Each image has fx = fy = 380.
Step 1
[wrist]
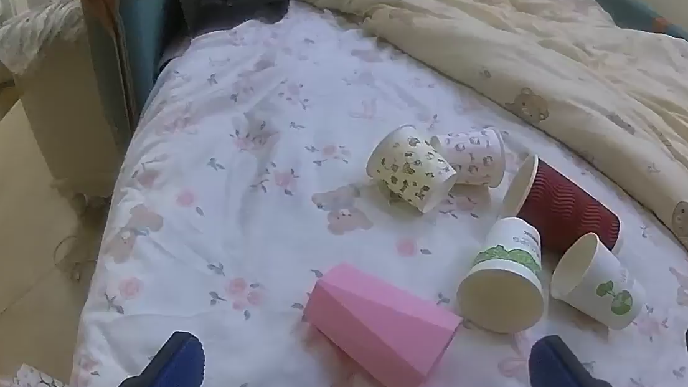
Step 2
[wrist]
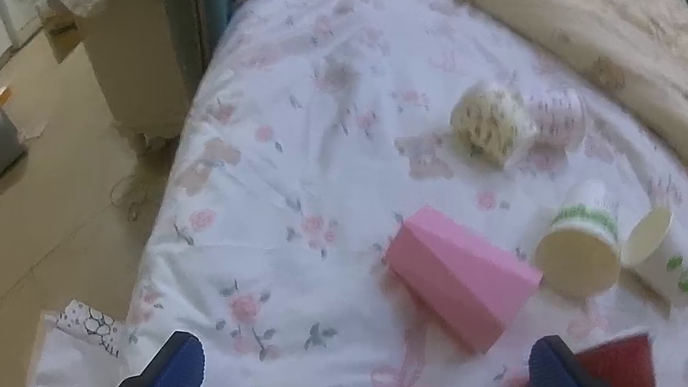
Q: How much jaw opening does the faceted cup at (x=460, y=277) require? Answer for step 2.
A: 6.0cm
